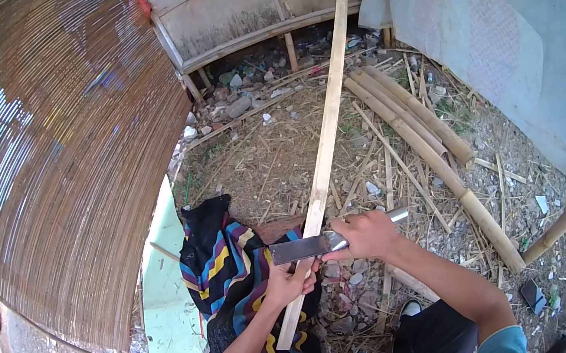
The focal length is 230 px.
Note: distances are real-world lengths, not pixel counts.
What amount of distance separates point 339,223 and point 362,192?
0.74 m

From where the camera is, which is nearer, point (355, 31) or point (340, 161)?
point (340, 161)

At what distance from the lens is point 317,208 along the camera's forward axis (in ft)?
1.24

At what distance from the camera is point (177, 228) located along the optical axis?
125.2 centimetres

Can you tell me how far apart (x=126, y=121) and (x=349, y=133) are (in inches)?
54.19

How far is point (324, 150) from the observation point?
0.38 m

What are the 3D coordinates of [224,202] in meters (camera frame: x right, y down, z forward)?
(-0.332, 0.150, 1.256)

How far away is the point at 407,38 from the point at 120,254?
2068 millimetres

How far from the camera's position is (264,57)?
2542 mm

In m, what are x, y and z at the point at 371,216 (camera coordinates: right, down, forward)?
(0.147, 0.069, 0.359)

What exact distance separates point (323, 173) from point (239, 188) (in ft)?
3.25

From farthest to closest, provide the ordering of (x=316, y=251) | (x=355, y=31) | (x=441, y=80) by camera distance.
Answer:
(x=355, y=31), (x=441, y=80), (x=316, y=251)

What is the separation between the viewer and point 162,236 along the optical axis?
4.096ft

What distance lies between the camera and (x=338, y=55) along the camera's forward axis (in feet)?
1.31

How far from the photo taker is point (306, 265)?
0.36 metres

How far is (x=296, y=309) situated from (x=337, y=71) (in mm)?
454

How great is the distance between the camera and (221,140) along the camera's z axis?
161.2 centimetres

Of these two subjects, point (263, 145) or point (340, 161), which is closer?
point (340, 161)

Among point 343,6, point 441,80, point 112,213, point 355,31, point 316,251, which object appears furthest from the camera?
point 355,31

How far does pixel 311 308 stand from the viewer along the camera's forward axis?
707 mm

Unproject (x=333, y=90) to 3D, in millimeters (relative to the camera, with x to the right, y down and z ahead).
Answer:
(94, -157, 392)

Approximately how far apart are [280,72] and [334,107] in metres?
1.96
